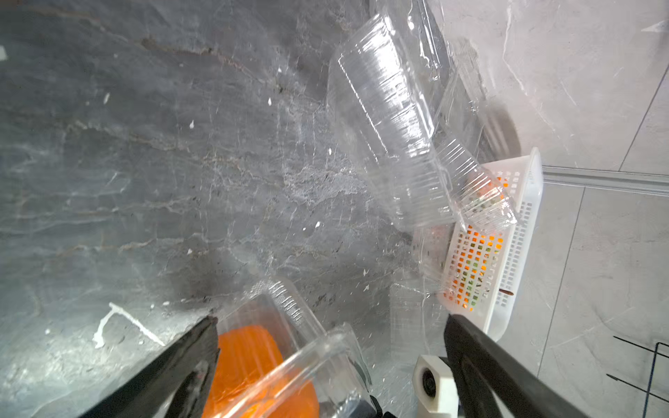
I want the depth gap: how far behind point (61, 296) is point (555, 288)?
approximately 47.0 centimeters
Which is nearer to the camera, would you say: point (121, 252) or point (314, 151)?
point (121, 252)
Estimate the real-world distance between point (555, 288) and point (136, 157).
approximately 85.0 centimeters
Q: distance between point (150, 380) and point (61, 296)?
approximately 11.0 centimeters
Can you tell how far point (541, 359) is from the camera?
approximately 57.8 centimeters
Tell me if point (136, 157) is beyond 10 centimeters from the camera. Write 1 for yes and 0 for no.
1
